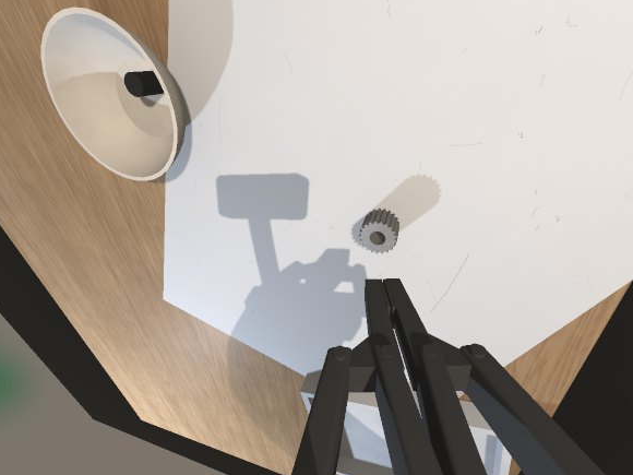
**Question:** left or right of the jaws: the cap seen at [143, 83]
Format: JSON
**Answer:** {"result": "left"}

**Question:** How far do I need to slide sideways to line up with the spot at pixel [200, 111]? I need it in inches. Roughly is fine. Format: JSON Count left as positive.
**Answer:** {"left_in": 5}

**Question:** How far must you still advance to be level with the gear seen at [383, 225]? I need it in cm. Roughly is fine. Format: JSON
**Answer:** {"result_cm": 7}

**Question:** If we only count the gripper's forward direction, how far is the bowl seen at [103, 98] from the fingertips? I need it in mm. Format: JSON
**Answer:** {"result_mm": 133}

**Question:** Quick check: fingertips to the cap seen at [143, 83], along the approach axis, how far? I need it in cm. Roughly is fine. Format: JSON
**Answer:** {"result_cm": 10}

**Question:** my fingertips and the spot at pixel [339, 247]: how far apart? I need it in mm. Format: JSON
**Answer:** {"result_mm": 106}

